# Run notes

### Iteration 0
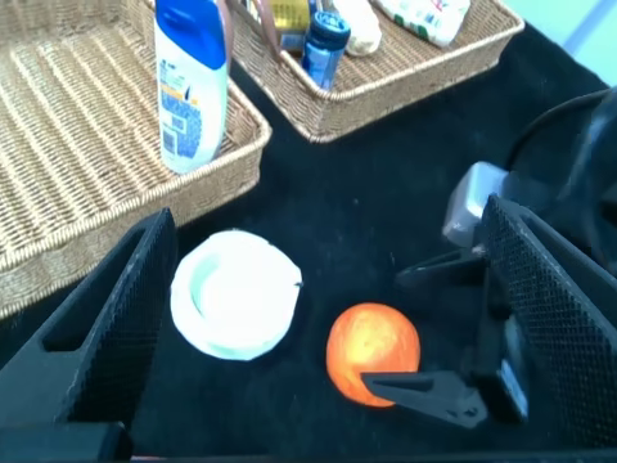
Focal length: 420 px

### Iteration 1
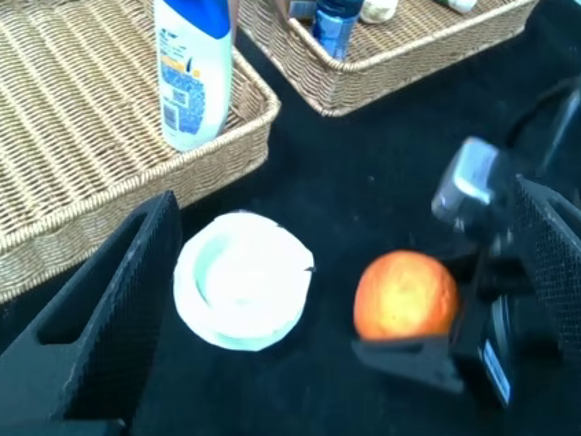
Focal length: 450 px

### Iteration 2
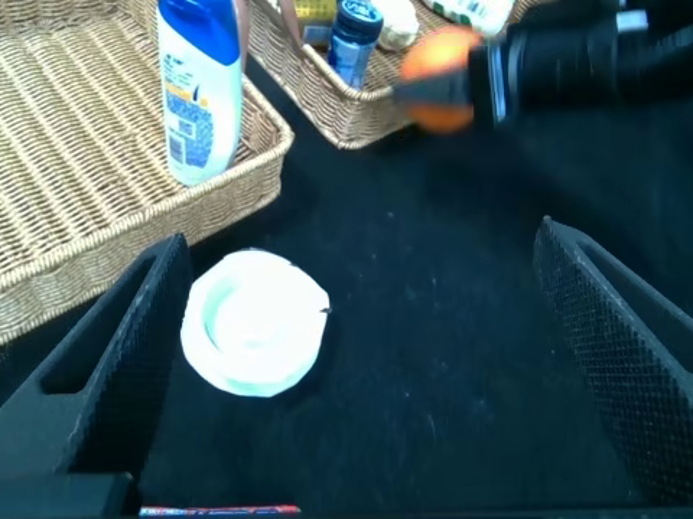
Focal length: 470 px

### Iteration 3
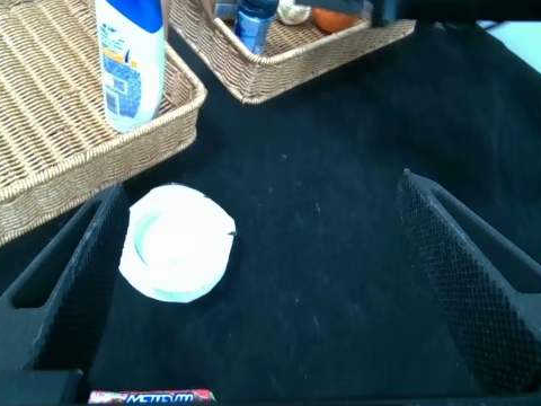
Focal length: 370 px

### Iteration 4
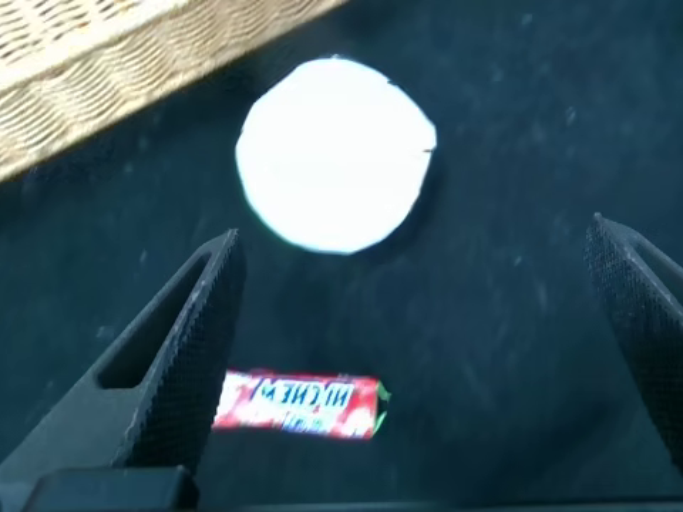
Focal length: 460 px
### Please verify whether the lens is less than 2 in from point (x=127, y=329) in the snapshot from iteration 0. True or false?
false

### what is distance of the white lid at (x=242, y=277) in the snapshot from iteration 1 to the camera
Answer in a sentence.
From where the picture was taken, the white lid at (x=242, y=277) in the snapshot from iteration 1 is about 13.6 in away.

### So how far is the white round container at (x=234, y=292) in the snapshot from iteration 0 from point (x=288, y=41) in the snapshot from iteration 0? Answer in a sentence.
Going straight from the white round container at (x=234, y=292) in the snapshot from iteration 0 to point (x=288, y=41) in the snapshot from iteration 0 covers 12.5 in.

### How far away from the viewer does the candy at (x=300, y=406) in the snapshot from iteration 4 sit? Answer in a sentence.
Along the camera's viewing axis, the candy at (x=300, y=406) in the snapshot from iteration 4 is 9.3 in out.

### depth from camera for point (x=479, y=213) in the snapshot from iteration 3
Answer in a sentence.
Point (x=479, y=213) in the snapshot from iteration 3 appears at a camera distance of 18.9 in.

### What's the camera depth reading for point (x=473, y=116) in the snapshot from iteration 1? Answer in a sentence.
The estimated depth of point (x=473, y=116) in the snapshot from iteration 1 from the camera is 20.3 in.

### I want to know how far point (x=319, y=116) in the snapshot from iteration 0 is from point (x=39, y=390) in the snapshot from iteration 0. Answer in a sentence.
Between point (x=319, y=116) in the snapshot from iteration 0 and point (x=39, y=390) in the snapshot from iteration 0, the distance is 16.3 in.

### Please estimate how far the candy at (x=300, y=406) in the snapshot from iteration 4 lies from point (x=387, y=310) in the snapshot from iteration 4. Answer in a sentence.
The candy at (x=300, y=406) in the snapshot from iteration 4 and point (x=387, y=310) in the snapshot from iteration 4 are 2.8 in apart.

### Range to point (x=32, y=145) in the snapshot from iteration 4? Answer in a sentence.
Seen from the camera, point (x=32, y=145) in the snapshot from iteration 4 lies at a depth of 9.9 in.

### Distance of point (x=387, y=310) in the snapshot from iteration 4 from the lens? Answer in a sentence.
Point (x=387, y=310) in the snapshot from iteration 4 lies at roughly 10.5 in from the camera.

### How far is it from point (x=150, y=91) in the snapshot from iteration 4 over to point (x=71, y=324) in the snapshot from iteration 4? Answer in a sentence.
The 3D distance between point (x=150, y=91) in the snapshot from iteration 4 and point (x=71, y=324) in the snapshot from iteration 4 comes to 5.3 in.

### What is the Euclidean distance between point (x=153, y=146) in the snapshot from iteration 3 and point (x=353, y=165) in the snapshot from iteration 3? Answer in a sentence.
Measured in 3D, the distance from point (x=153, y=146) in the snapshot from iteration 3 to point (x=353, y=165) in the snapshot from iteration 3 is 9.5 in.

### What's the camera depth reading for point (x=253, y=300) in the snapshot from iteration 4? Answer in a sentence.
Seen from the camera, point (x=253, y=300) in the snapshot from iteration 4 lies at a depth of 10.3 in.

